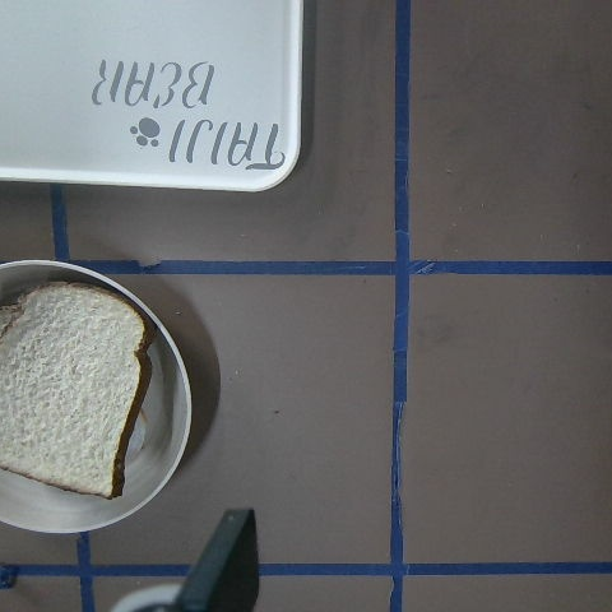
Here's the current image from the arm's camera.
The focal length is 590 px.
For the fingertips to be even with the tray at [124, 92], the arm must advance 10.5 in.
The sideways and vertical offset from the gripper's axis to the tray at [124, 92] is 7.7 in left and 7.2 in up.
